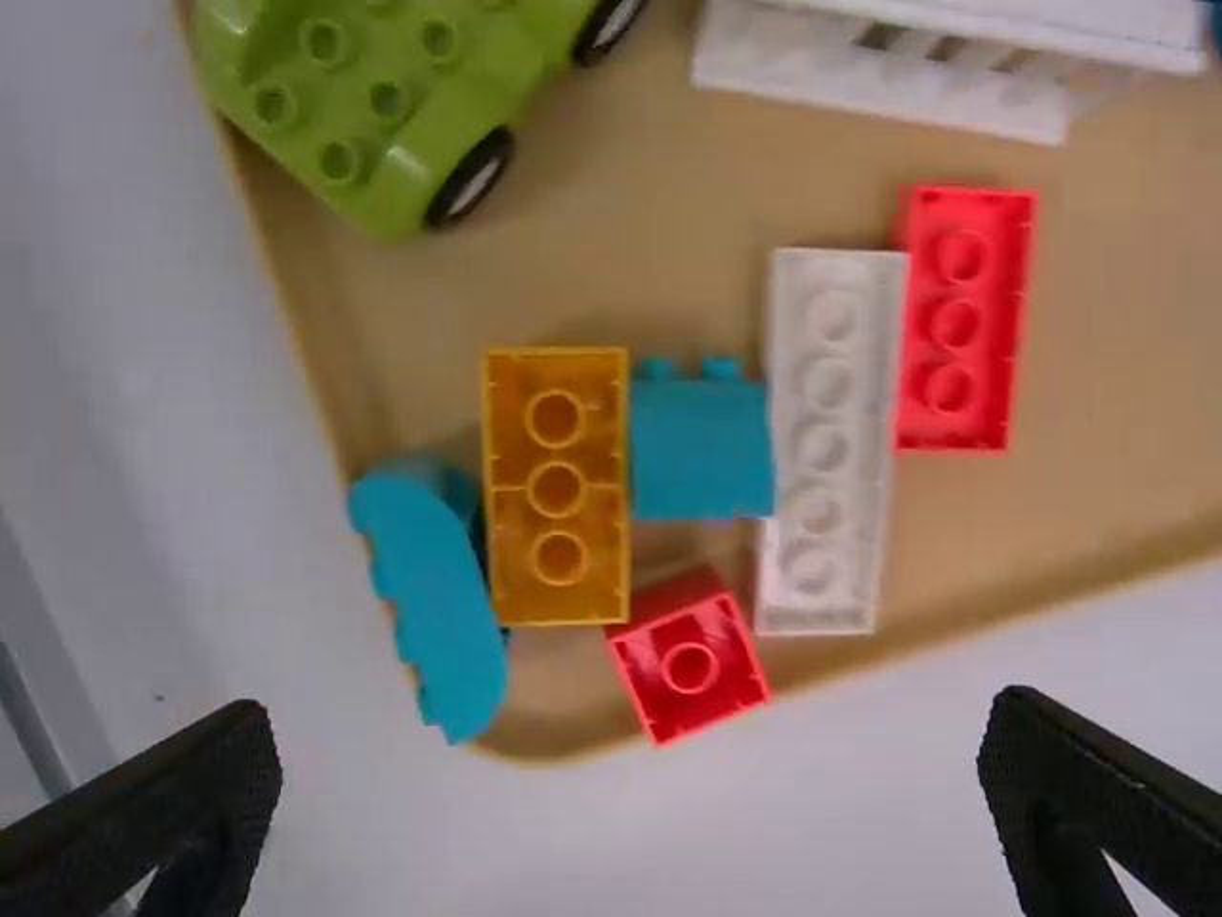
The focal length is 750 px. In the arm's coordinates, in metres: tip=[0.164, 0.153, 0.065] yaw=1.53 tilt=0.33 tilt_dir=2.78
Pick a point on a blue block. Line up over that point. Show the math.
Blue block: at (701, 449)
Where the gripper would land: (592, 563)
Gap right in the picture: about 0.024 m
Gap up in the picture: about 0.028 m
Picture right, in the arm's axes = (cos(yaw), sin(yaw)) = (cos(1.53), sin(1.53)) = (0.041, 0.999)
Picture up, in the arm's axes = (-sin(yaw), cos(yaw)) = (-0.999, 0.041)
Move = gap right * picture right + gap up * picture up = 0.024 * (0.041, 0.999) + 0.028 * (-0.999, 0.041) = (-0.027, 0.025) m
New position = tip + move = (0.164, 0.153) + (-0.027, 0.025) = (0.137, 0.178) m
Distance to move = sqrt((-0.027)^2 + 0.025^2) = 0.037 m
Already lined up (within 0.02 m)? 0.037 >= 0.02, so no
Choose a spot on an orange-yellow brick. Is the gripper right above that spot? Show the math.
Orange-yellow brick: at (506, 404)
Where the gripper would land: (592, 563)
Gap right in the picture: about -0.020 m
Gap up in the picture: about 0.037 m
Picture right, in the arm's axes = (cos(yaw), sin(yaw)) = (cos(1.53), sin(1.53)) = (0.041, 0.999)
Picture up, in the arm's axes = (-sin(yaw), cos(yaw)) = (-0.999, 0.041)
Move = gap right * picture right + gap up * picture up = -0.020 * (0.041, 0.999) + 0.037 * (-0.999, 0.041) = (-0.038, -0.018) m
New position = tip + move = (0.164, 0.153) + (-0.038, -0.018) = (0.126, 0.135) m
Distance to move = sqrt((-0.038)^2 + (-0.018)^2) = 0.042 m
Lined up (within 0.02 m)? 0.042 >= 0.02, so no
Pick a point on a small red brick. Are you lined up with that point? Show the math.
Small red brick: at (688, 660)
Where the gripper would land: (592, 563)
Gap right in the picture: about 0.024 m
Gap up in the picture: about -0.027 m
Picture right, in the arm's axes = (cos(yaw), sin(yaw)) = (cos(1.53), sin(1.53)) = (0.041, 0.999)
Picture up, in the arm's axes = (-sin(yaw), cos(yaw)) = (-0.999, 0.041)
Move = gap right * picture right + gap up * picture up = 0.024 * (0.041, 0.999) + (-0.027) * (-0.999, 0.041) = (0.028, 0.023) m
New position = tip + move = (0.164, 0.153) + (0.028, 0.023) = (0.192, 0.176) m
Distance to move = sqrt(0.028^2 + 0.023^2) = 0.036 m
Lined up (within 0.02 m)? 0.036 >= 0.02, so no
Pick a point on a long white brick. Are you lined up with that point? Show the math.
Long white brick: at (825, 440)
Where the gripper would land: (592, 563)
Gap right in the picture: about 0.058 m
Gap up in the picture: about 0.027 m
Picture right, in the arm's axes = (cos(yaw), sin(yaw)) = (cos(1.53), sin(1.53)) = (0.041, 0.999)
Picture up, in the arm's axes = (-sin(yaw), cos(yaw)) = (-0.999, 0.041)
Move = gap right * picture right + gap up * picture up = 0.058 * (0.041, 0.999) + 0.027 * (-0.999, 0.041) = (-0.025, 0.059) m
New position = tip + move = (0.164, 0.153) + (-0.025, 0.059) = (0.139, 0.212) m
Distance to move = sqrt((-0.025)^2 + 0.059^2) = 0.064 m
Lined up (within 0.02 m)? 0.064 >= 0.02, so no
